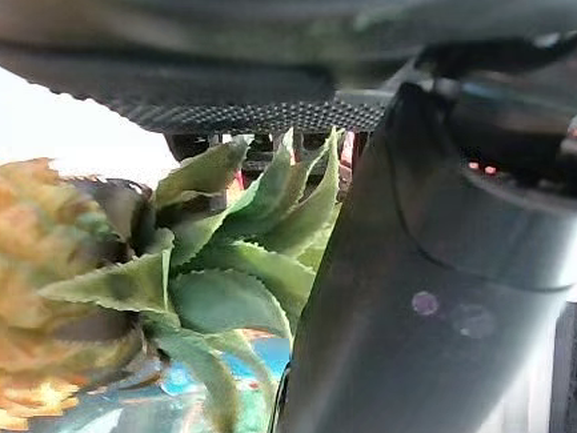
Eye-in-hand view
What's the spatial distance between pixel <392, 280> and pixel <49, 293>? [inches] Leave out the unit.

2.7

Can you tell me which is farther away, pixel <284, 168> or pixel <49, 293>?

pixel <284, 168>

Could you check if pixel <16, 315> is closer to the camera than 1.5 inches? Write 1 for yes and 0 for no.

0

